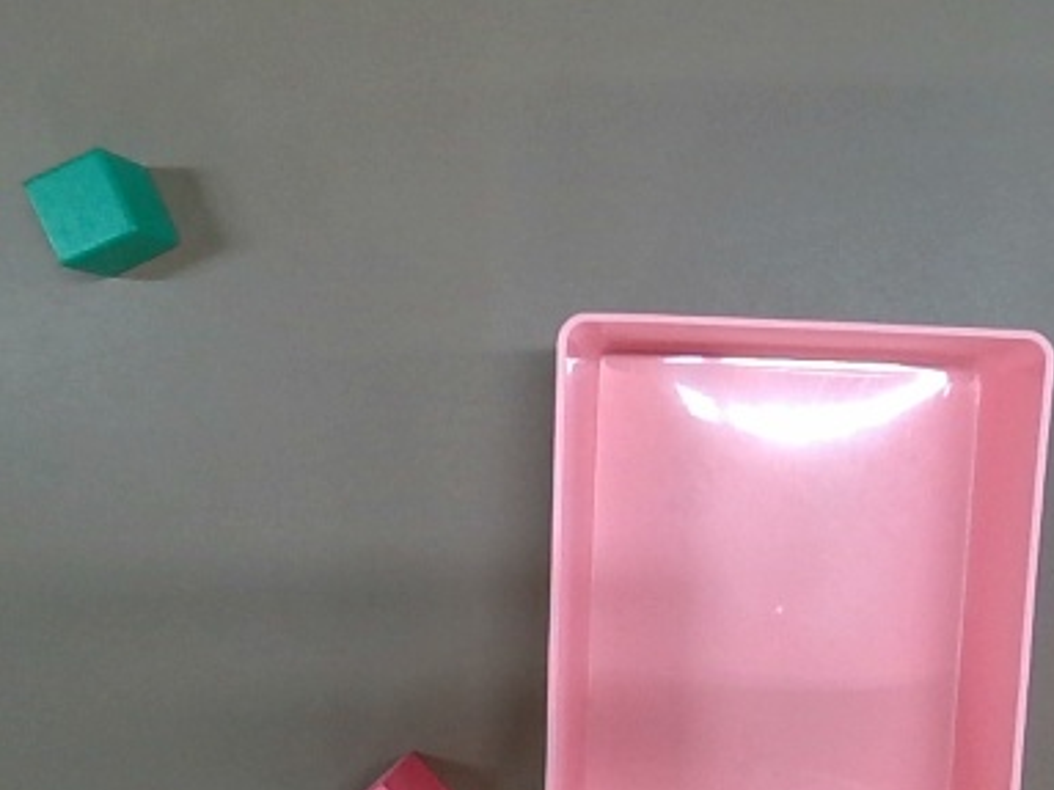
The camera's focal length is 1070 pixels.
### Does hugging the left side of the frame give more or less clearance from the green cube near [97, 202] than hugging the right side?
Less.

### Which vertical rule-of-thirds line is the green cube near [97, 202] farther from: right or left?
Right.

### To set a cup down as far from the pink bin near [802, 505] as possible, which side of the image should it go on, left or right?
Left.

### What sign is the pink bin near [802, 505]'s horizontal offset from centre if leftward counts as positive, negative or positive?
Negative.

